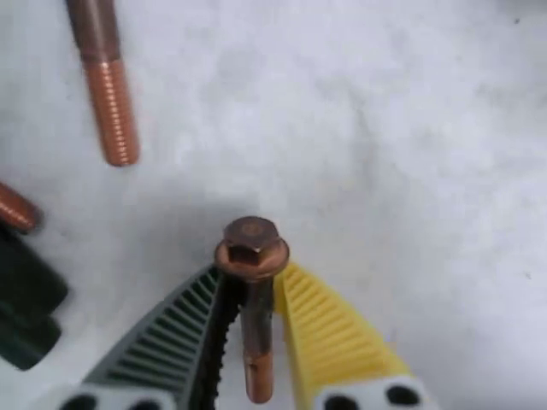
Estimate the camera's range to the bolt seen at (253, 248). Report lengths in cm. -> Roughly 10.4 centimetres.
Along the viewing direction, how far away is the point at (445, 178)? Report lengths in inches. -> I'd say 4.6 inches.
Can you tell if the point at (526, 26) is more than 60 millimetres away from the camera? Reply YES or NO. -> YES
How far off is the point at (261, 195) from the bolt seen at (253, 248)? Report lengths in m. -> ~0.022 metres
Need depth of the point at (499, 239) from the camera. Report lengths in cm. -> Around 12.8 centimetres.
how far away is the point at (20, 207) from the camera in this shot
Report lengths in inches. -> Close to 4.6 inches.
